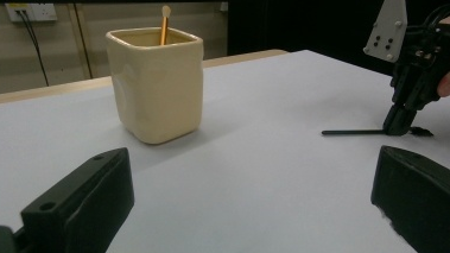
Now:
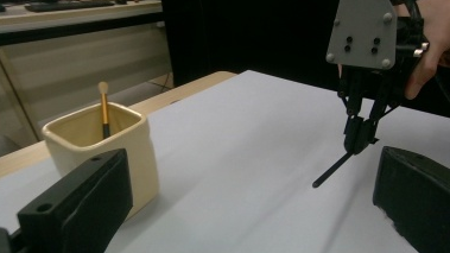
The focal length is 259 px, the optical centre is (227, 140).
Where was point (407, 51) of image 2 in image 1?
moved
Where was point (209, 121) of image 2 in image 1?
[259, 83]
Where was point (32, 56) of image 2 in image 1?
[105, 21]
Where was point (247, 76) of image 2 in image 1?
[303, 55]
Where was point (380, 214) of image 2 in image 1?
hidden
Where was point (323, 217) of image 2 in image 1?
[369, 180]
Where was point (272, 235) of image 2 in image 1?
[309, 183]
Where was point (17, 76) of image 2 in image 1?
[89, 38]
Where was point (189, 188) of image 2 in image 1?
[229, 130]
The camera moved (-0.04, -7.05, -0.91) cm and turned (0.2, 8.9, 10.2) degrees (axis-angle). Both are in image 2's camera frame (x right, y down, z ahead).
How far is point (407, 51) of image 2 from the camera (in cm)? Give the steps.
In image 1: it moved, so can't triangulate
Depth by eye ≈ 22.4 cm
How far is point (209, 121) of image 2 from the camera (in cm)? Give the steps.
In image 1: (259, 83)
Lens distortion: small
Without the rotation = (259, 83) rotated by (-0.2, -8.9, -10.2) degrees = (208, 83)
Parallax in y = 83 − 121 = -38 px
Pixels from centre = 83 − 140 = -57 px
Depth = (focal length × move down − pixels from centre × move ahead) ÷ parallax = (259 × (-7.05) − (-57) × (-0.91)) ÷ (-38) = (-1825.95 − 51.87) ÷ (-38) = -1877.82 ÷ (-38) = 49.4 cm
